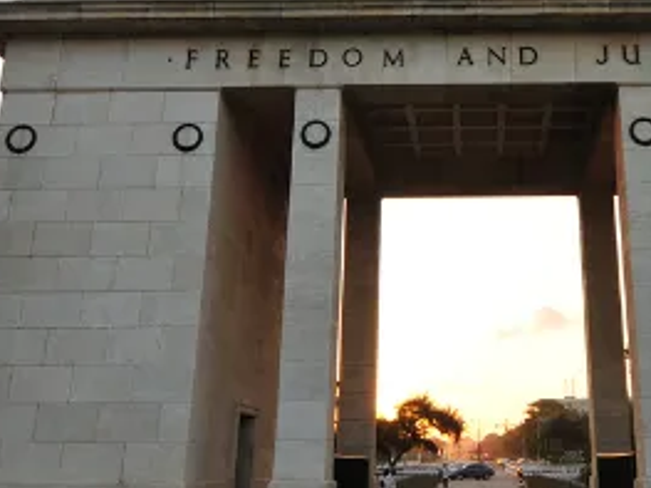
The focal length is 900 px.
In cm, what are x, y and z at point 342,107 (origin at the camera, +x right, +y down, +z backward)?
(57, -386, -2517)

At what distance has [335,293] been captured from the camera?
23.7 metres

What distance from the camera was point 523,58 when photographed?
23.9 metres

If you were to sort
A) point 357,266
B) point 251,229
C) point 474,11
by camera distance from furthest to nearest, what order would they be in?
1. point 357,266
2. point 251,229
3. point 474,11

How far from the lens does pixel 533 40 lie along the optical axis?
2394 centimetres

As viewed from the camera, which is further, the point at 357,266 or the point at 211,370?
the point at 357,266

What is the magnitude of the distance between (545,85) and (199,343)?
11.3 meters

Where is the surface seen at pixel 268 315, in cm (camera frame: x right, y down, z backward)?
(-177, 237, -3168)

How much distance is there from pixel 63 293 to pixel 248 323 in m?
6.41

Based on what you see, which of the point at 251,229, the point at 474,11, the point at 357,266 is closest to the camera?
the point at 474,11

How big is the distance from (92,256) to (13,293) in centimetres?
209

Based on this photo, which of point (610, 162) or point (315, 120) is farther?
point (610, 162)

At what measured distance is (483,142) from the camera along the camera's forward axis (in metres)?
32.0

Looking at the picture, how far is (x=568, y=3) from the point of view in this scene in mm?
23104

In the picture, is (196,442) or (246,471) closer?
(196,442)

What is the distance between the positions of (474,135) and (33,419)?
16.4 metres

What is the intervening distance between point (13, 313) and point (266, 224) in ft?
30.9

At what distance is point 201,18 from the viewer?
24826mm

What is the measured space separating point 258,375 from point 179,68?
10.5 m

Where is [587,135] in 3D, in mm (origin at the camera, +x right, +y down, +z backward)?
(9214, -3851, -30221)

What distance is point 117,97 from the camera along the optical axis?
25.6 meters

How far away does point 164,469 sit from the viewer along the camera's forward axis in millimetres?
22834

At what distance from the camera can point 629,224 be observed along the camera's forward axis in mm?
22447
